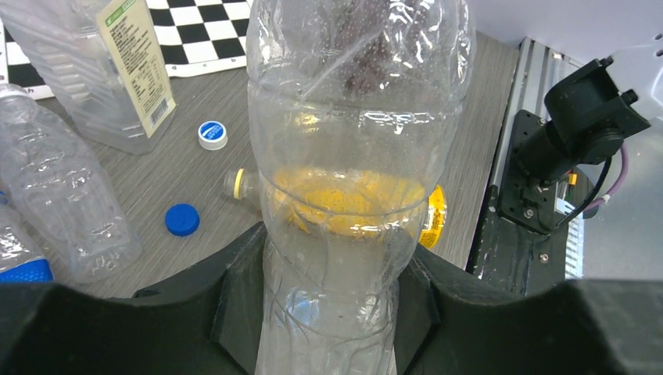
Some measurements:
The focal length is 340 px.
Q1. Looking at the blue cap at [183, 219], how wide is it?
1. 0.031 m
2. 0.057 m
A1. 1

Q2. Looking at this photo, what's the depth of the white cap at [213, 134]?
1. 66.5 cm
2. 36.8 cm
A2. 2

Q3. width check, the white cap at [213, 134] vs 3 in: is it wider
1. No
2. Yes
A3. 1

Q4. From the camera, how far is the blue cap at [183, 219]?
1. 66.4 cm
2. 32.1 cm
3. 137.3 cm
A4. 2

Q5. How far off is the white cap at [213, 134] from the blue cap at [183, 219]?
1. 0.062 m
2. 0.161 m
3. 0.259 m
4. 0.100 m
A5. 4

